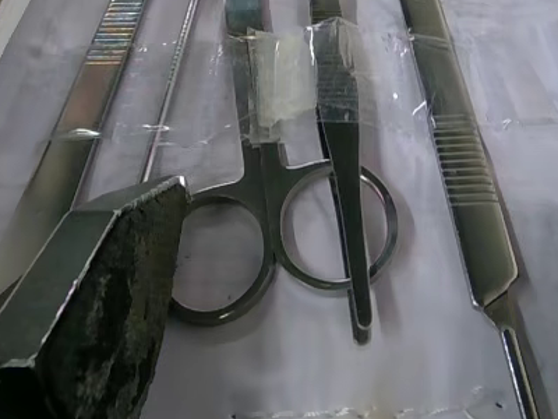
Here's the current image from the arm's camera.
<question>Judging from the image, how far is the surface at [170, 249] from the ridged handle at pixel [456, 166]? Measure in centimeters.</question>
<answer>5.6 cm</answer>
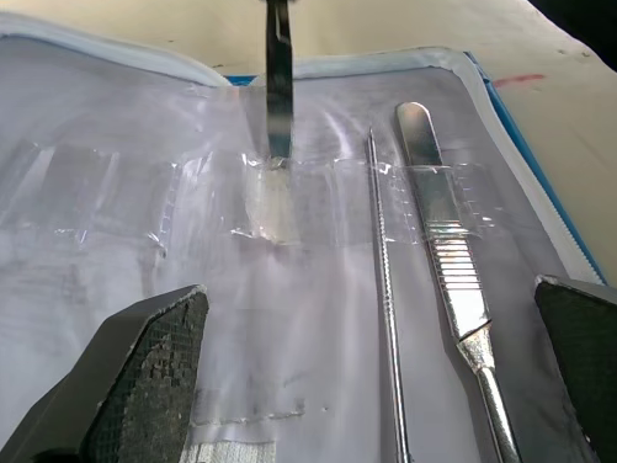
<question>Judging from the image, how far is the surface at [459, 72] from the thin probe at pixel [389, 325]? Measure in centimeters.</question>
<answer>11.3 cm</answer>
